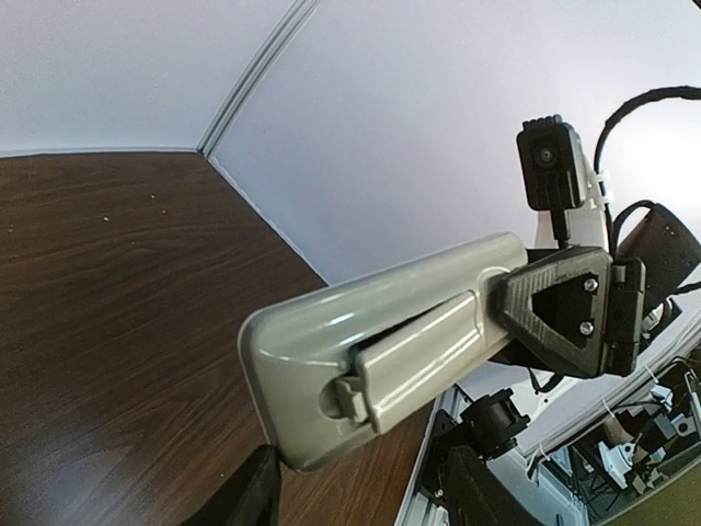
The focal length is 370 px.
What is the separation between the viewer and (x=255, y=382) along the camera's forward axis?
0.280 ft

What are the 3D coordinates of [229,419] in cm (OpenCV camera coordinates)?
(-13.7, 15.2, 35.1)

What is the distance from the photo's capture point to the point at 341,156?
68.5 cm

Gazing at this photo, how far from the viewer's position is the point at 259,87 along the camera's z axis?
28.01 inches

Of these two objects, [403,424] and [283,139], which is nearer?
[403,424]

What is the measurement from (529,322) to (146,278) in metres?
0.424

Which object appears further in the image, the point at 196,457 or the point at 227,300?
the point at 227,300

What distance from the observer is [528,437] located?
0.698m

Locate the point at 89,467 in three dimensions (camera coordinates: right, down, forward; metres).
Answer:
(-0.220, 0.157, 0.215)

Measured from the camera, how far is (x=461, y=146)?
0.606 metres

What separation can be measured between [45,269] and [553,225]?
0.467 meters

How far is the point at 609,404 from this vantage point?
60.1cm

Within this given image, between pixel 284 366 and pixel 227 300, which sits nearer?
pixel 284 366

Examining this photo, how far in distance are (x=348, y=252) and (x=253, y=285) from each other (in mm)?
236

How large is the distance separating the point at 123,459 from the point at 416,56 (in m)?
0.726

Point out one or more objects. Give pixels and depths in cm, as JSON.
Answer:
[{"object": "battery cover", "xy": [422, 350], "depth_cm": 10.6}]

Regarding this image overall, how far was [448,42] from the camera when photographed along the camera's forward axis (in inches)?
22.28

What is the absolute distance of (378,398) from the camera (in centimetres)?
9.2
